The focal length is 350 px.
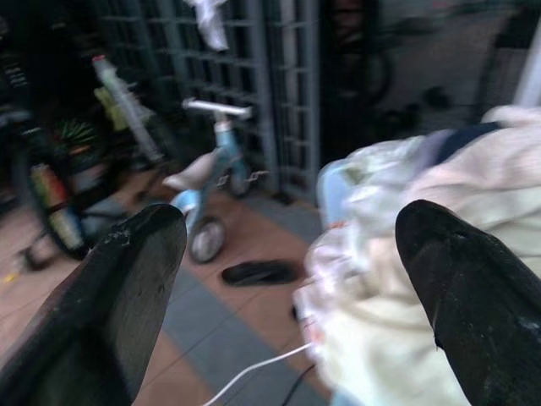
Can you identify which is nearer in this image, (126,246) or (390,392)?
(126,246)

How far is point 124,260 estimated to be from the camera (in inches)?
2.62

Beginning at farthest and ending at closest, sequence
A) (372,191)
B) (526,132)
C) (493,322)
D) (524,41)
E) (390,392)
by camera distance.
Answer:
(524,41) > (372,191) > (526,132) > (390,392) > (493,322)

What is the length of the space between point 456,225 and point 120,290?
74 millimetres

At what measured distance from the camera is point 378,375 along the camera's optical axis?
232mm

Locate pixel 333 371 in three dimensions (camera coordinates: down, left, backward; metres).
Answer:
(0.130, -0.045, -0.261)

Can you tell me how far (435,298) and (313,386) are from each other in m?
0.925

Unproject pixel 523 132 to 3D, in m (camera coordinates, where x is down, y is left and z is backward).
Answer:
(-0.057, -0.204, -0.281)

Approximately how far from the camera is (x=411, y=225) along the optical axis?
0.099 meters

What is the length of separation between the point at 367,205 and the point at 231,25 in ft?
3.478

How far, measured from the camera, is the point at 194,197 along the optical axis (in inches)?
48.21

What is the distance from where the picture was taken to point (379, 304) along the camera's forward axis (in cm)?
24.6

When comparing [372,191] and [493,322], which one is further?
[372,191]

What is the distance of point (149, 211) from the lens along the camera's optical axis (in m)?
0.087

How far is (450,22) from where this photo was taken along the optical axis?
944 mm

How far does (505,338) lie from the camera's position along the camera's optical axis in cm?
6.1

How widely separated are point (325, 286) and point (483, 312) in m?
0.248

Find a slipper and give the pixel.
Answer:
(263, 272)
